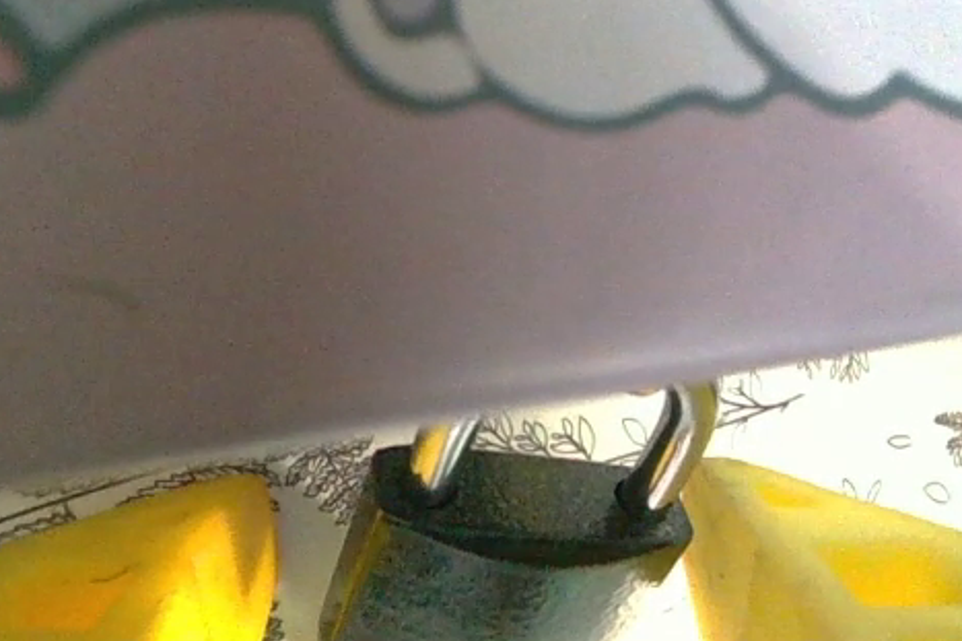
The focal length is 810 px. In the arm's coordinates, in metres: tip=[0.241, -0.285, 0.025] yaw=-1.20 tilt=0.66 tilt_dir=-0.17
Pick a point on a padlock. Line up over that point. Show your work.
Padlock: at (495, 576)
Going straight down, the gripper lands at: (473, 505)
Error right in the image ≈ -0.007 m, ignoring height (the point only appears right of the landing spot because of the viewpoint)
Error up in the image ≈ -0.001 m
Image right, in the arm's axes = (cos(yaw), sin(yaw)) = (cos(-1.20), sin(-1.20)) = (0.362, -0.932)
Image up, in the arm's axes = (-sin(yaw), cos(yaw)) = (0.932, 0.362)
Move = error right × image right + error up × image up = -0.007 × (0.362, -0.932) + (-0.001) × (0.932, 0.362) = (-0.003, 0.006) m
Target = tip + move = (0.241, -0.285) + (-0.003, 0.006) = (0.238, -0.279) m
Distance to move = √((-0.003)² + 0.006²) = 0.007 m
Lined up before the move (within 0.02 m)? 0.007 < 0.02, so yes
